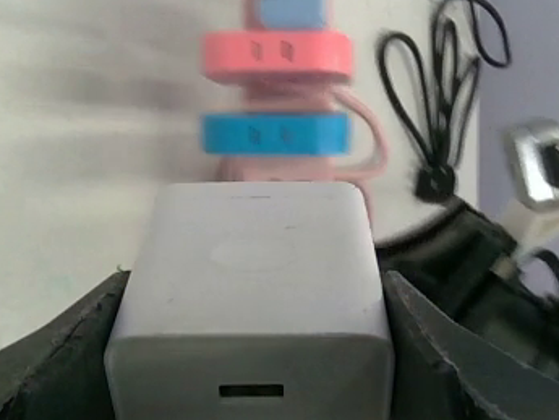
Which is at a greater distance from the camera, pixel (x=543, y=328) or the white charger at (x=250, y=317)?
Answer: Pixel (x=543, y=328) is the farther one.
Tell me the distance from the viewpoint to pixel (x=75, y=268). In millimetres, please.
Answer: 316 mm from the camera.
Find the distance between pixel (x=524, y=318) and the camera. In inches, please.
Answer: 11.8 in from the camera.
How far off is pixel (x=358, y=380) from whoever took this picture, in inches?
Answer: It's 4.6 in away.
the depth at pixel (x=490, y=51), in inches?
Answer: About 29.8 in from the camera.
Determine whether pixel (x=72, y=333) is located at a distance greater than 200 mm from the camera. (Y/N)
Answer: N
